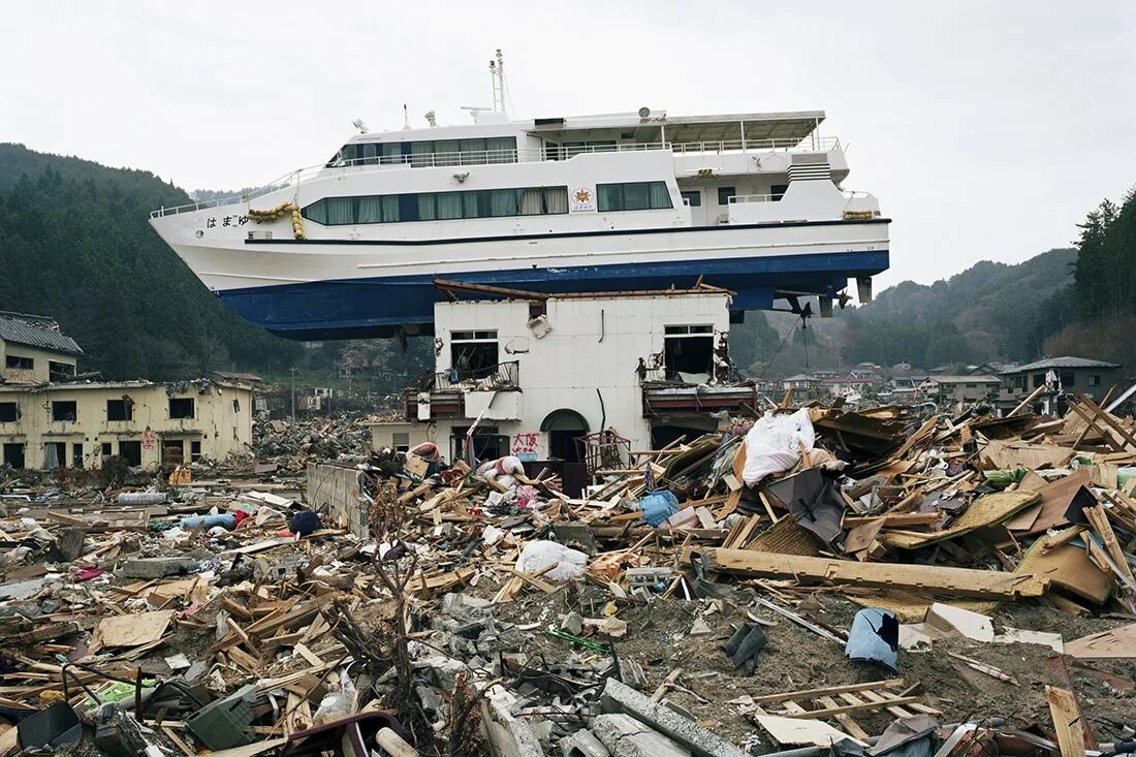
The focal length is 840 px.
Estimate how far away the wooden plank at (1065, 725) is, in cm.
457.0
